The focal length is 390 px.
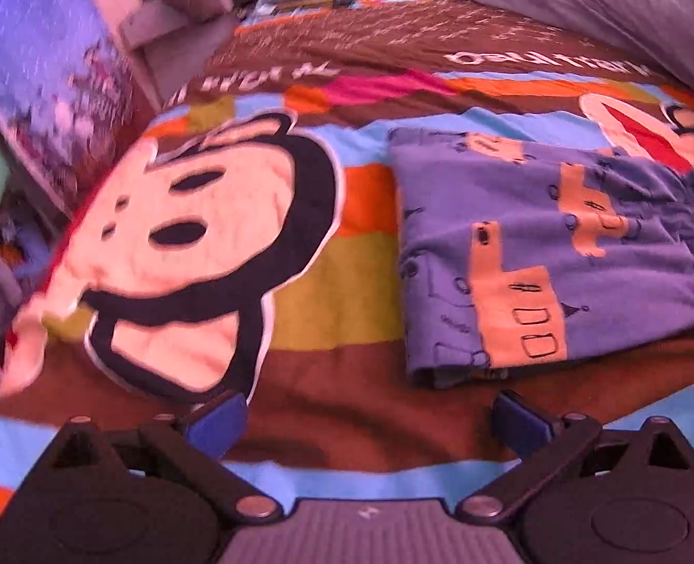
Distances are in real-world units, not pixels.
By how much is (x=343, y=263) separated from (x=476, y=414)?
0.373 feet

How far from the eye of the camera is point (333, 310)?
0.194 meters

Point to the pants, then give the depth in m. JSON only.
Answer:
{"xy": [547, 251], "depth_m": 0.174}

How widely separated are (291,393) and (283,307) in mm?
53

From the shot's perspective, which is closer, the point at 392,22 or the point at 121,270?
the point at 121,270

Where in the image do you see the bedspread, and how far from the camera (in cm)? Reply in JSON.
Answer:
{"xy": [324, 408], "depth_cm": 15.2}

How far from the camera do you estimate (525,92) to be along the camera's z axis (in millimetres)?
395

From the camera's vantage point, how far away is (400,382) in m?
0.159

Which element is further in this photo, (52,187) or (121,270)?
(52,187)

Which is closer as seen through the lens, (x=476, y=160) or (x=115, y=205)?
(x=476, y=160)

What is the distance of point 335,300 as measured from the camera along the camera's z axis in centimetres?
19.8

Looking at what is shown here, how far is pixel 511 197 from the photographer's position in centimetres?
19.9

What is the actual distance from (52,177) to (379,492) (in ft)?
3.072

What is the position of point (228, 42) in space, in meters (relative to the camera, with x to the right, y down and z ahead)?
(-0.324, -0.642, 0.859)

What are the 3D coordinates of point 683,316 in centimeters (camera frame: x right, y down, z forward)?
(16.9, 1.5, 13.9)

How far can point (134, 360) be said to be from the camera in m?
0.178

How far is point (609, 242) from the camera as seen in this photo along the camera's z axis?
174 millimetres

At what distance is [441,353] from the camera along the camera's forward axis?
5.87 inches

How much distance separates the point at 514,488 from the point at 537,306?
0.384ft
